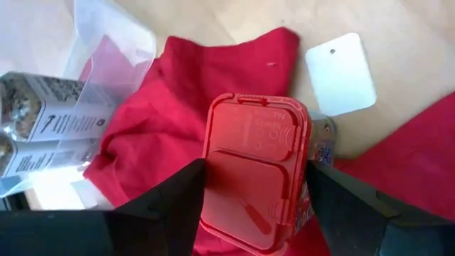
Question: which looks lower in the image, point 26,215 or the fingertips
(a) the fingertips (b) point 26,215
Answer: b

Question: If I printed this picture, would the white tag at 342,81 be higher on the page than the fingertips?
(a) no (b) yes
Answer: b

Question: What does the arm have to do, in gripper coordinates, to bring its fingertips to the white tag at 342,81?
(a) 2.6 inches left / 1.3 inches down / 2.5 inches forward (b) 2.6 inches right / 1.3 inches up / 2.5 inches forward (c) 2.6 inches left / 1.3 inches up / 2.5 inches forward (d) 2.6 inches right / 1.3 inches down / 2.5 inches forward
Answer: b

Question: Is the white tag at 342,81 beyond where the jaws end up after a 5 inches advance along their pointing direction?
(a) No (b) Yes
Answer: a

